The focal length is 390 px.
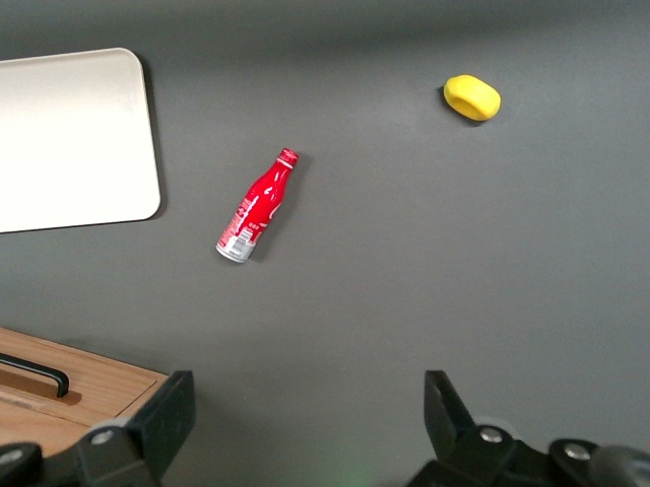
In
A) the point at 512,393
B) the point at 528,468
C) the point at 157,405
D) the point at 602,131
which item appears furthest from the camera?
the point at 512,393

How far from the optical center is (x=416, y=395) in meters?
0.649

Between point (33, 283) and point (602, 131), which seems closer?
point (602, 131)

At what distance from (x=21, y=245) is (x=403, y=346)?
2.171ft

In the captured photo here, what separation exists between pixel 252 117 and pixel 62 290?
0.436 m

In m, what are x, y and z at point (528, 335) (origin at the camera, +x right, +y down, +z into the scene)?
(0.322, 0.148, 0.631)

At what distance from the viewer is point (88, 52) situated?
2.010 ft

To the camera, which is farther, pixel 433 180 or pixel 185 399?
pixel 433 180

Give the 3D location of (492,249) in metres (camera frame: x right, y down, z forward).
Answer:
(0.257, 0.008, 0.619)

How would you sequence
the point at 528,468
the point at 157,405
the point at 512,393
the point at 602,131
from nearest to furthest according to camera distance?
1. the point at 528,468
2. the point at 157,405
3. the point at 602,131
4. the point at 512,393

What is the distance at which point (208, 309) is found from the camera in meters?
0.649

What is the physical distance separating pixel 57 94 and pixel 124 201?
0.655 feet

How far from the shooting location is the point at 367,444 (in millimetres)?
661

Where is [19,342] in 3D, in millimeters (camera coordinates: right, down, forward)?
(-512, 163, 640)

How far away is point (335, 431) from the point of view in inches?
26.03

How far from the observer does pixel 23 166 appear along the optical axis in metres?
0.638

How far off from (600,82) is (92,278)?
86.7 cm

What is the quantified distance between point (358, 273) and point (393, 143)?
0.697 ft

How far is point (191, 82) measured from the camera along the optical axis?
2.013ft

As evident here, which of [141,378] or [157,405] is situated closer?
[157,405]

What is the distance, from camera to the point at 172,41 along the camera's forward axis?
0.609 meters

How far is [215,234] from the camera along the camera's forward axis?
0.636m

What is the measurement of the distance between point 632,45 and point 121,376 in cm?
93.6
